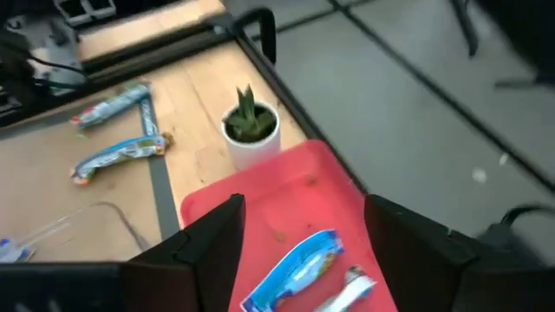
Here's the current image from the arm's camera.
> Depth estimate for the point at (349, 266), please. In metres, please. Leave out the unit.
0.331
> Okay, the point at (57, 279) versus the point at (376, 171): which one's closer to the camera?
point at (57, 279)
> Which is nearest the camera out of the point at (268, 298) and the point at (335, 188)?
point at (268, 298)
> Depth reading at the point at (484, 78)? In metres, please. Leave out the unit.
1.556
> What's the depth of the point at (406, 12) in this frame? In metres, please. Leave out the unit.
1.929
